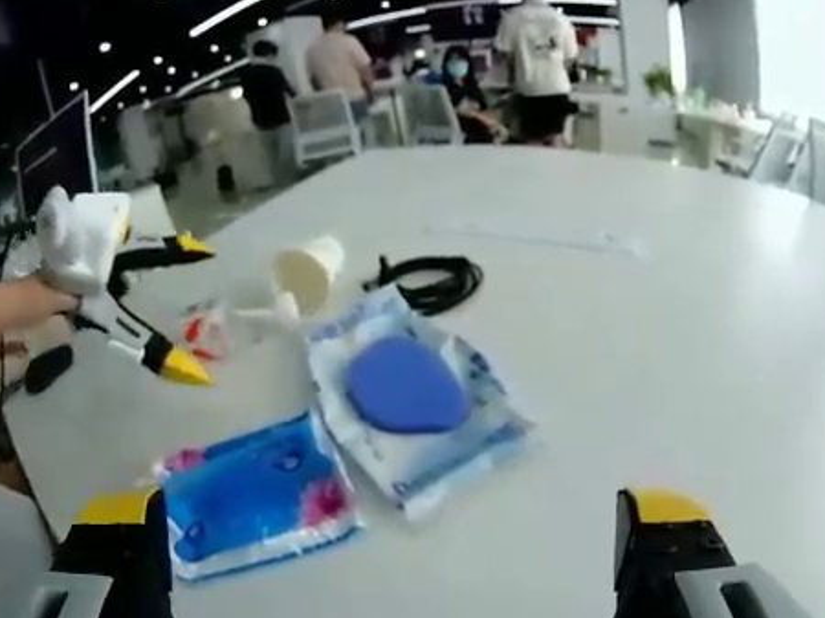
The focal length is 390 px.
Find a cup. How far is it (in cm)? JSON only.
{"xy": [305, 270], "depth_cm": 39.1}
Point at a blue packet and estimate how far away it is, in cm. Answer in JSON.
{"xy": [261, 497], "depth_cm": 22.1}
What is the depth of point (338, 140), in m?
2.58
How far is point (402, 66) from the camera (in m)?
2.94
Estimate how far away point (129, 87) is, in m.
3.50
